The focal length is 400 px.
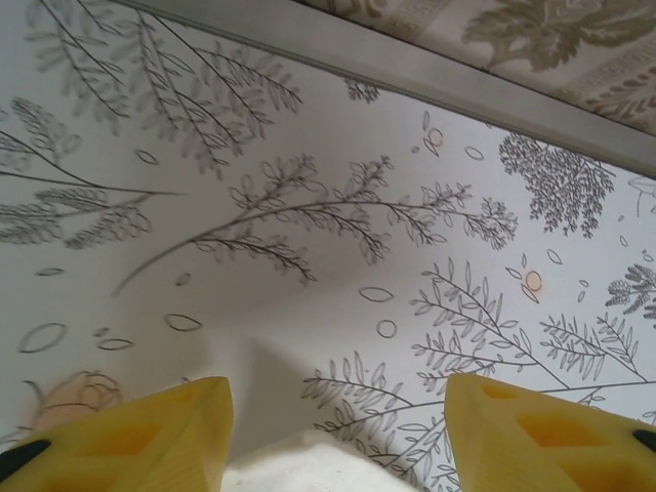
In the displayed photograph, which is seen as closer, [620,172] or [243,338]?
[243,338]

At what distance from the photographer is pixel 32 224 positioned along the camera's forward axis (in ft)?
0.310

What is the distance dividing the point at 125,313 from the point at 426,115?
11.2 cm

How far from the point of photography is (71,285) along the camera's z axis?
0.096m

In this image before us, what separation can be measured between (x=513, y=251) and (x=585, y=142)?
79mm

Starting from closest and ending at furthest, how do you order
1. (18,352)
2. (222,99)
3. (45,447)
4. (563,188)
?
(45,447), (18,352), (222,99), (563,188)

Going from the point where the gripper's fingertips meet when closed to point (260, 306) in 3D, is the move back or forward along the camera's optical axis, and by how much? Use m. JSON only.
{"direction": "forward", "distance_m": 0.017}

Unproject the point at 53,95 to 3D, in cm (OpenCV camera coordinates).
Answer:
(-7.0, -3.8, 9.9)

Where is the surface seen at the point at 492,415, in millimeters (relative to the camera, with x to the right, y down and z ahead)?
(28, 29, 69)

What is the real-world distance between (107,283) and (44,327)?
1.6 centimetres

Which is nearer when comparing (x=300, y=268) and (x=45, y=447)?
(x=45, y=447)

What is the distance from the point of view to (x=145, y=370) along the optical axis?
0.100m

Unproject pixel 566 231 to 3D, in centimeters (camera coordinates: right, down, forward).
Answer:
(9.2, -0.6, 15.4)

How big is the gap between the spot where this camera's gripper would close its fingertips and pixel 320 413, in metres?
0.025

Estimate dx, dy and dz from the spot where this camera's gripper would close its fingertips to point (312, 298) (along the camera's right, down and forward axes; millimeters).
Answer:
(-7, -19, 23)

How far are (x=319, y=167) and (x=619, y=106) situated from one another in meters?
0.159

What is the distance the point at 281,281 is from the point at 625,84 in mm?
173

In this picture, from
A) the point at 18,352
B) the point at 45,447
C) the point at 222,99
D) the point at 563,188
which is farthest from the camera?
the point at 563,188

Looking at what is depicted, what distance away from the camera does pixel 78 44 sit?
0.102m

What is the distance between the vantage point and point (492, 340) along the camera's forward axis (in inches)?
5.39

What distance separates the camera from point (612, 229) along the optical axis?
6.43 inches

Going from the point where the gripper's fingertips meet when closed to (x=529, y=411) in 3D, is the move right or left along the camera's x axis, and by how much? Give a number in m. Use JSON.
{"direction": "right", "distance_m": 0.033}

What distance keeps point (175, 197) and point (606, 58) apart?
0.563ft

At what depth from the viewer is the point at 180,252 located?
0.105m

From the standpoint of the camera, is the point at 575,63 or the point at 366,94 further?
the point at 575,63

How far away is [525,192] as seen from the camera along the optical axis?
0.149 m

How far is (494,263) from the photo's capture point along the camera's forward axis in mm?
141
